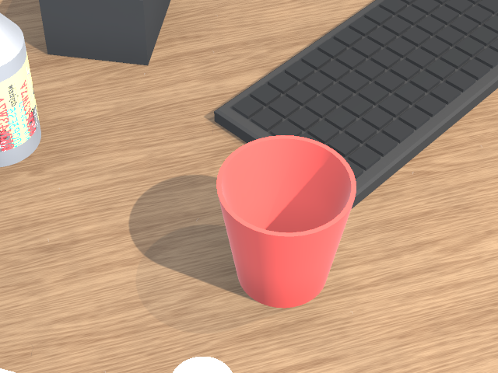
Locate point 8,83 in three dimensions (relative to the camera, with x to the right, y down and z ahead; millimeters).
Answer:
(-161, -69, 726)

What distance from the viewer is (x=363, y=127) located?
0.780 m

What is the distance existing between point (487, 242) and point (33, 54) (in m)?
0.383

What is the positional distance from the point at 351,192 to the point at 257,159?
6.9 centimetres

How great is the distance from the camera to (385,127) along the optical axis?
0.780 meters

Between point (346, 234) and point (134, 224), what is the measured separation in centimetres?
14.4

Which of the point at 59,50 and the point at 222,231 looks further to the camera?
the point at 59,50

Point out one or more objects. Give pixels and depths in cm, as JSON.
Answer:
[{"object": "cup", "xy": [285, 202], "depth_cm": 70.6}]

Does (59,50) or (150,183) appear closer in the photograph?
(150,183)

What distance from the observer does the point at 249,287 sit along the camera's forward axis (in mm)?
686

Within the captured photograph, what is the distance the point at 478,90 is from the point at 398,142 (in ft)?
0.283

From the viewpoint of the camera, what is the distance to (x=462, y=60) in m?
0.832

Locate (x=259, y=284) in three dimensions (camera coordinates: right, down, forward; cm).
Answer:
(0.7, 6.0, 67.2)

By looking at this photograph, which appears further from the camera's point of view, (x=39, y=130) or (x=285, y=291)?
(x=39, y=130)

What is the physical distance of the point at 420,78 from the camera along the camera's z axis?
81.7 cm

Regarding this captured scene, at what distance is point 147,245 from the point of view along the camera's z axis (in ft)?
2.375

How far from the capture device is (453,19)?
0.869 m

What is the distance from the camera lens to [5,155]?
30.17 inches
